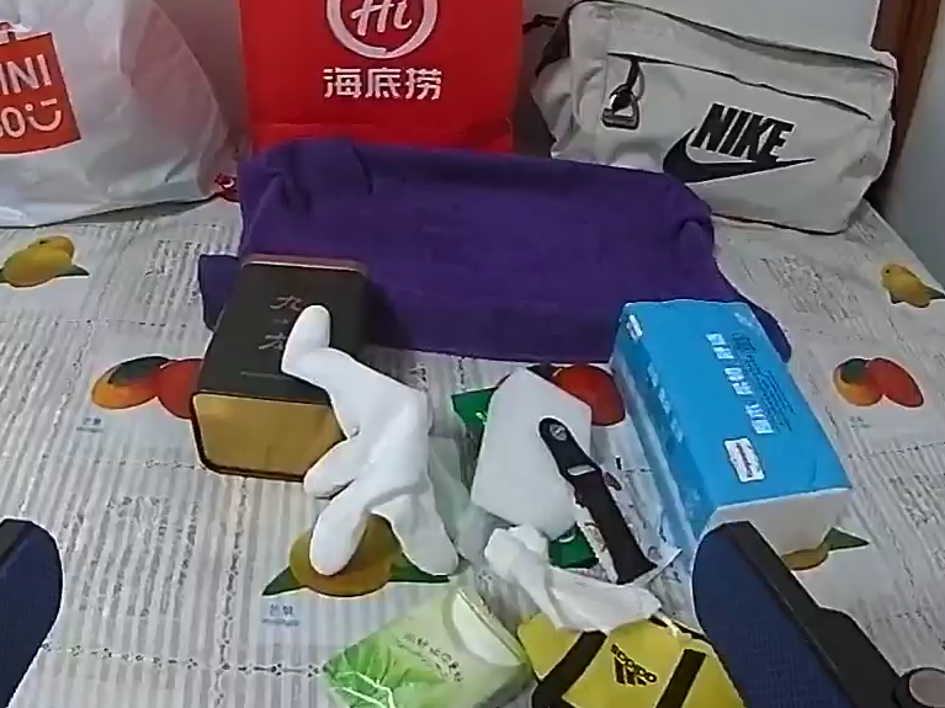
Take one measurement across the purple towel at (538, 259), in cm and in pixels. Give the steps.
Real size ≈ 34.5 cm
Endpoints: (243, 234), (721, 276)
Size in the image = √((721 - 243)² + (276 - 234)²) = 480 px
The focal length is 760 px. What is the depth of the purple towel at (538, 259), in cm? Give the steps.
Distance from the camera = focal length · real size / size in the image = 760 · 34.5 / 480 = 54.6 cm
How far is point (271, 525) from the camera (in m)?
0.38
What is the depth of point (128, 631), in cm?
31.6
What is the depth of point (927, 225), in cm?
71.7
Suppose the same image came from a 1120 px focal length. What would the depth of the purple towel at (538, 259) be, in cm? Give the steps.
Distance from the camera = focal length · real size / size in the image = 1120 · 34.5 / 480 = 80.5 cm
